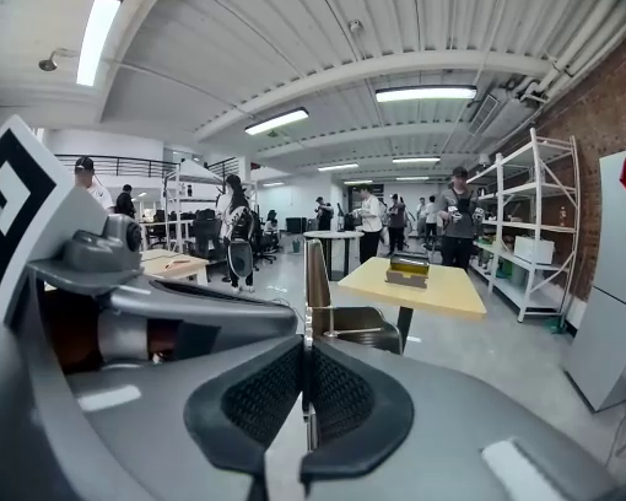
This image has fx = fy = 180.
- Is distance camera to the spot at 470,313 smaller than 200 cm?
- Yes
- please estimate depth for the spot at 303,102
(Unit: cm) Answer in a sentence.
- The z-distance from the camera to the spot at 303,102 is 516 cm.
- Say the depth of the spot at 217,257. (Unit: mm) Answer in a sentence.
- Measured from the camera, the spot at 217,257 is 5951 mm away.
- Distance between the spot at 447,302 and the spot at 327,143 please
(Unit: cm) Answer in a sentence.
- In the real scene, the spot at 447,302 and the spot at 327,143 are separated by 856 cm, point to point.
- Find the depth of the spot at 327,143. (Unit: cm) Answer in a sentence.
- From the viewpoint of this photo, the spot at 327,143 is 790 cm away.
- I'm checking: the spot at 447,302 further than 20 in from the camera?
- Yes
